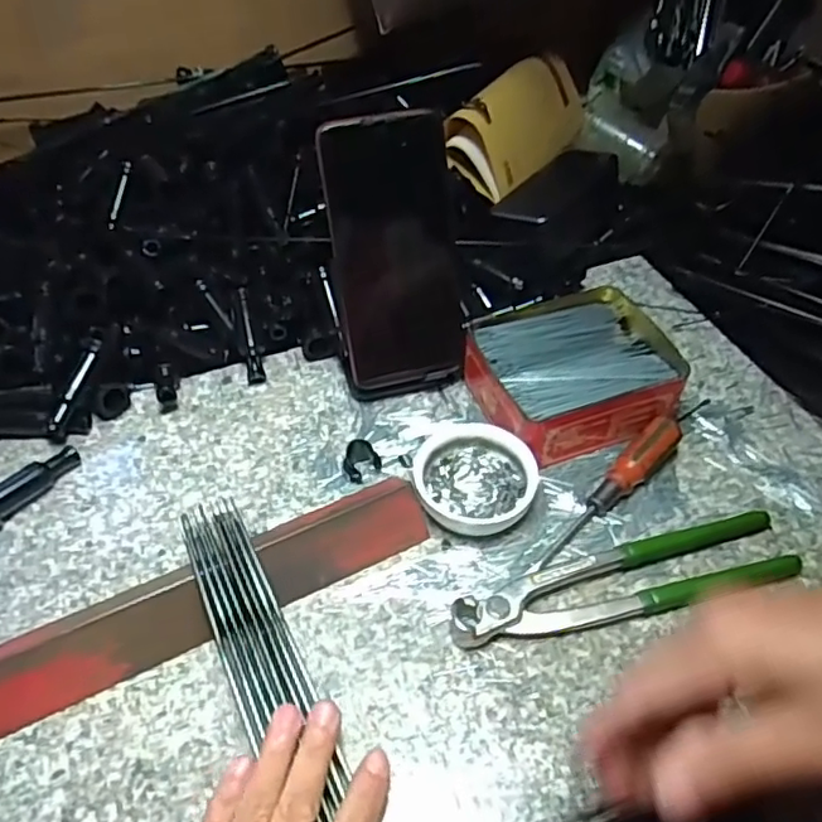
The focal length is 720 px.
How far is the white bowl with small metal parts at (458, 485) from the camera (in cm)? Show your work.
Opposite edges: (411, 477), (540, 477)
Actual size: about 7.7 cm
Apparent size = 540 - 411 = 129 px
Distance = focal length * actual size / apparent size = 720 * 7.7 / 129 = 43.0 cm
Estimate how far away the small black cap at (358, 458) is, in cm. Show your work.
Opposite edges: (360, 438), (360, 484)
Actual size: about 2.8 cm
Apparent size = 484 - 438 = 46 px
Distance = focal length * actual size / apparent size = 720 * 2.8 / 46 = 43.8 cm
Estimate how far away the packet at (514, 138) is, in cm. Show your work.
Opposite edges: (448, 166), (569, 71)
Actual size: about 13.3 cm
Apparent size = sqrt((569 - 448)^2 + (166 - 71)^2) = 154 px
Distance = focal length * actual size / apparent size = 720 * 13.3 / 154 = 62.2 cm
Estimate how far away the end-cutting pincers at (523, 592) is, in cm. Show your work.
Opposite edges: (454, 641), (796, 555)
Actual size: about 19.5 cm
Apparent size = sqrt((796 - 454)^2 + (641 - 555)^2) = 353 px
Distance = focal length * actual size / apparent size = 720 * 19.5 / 353 = 39.8 cm
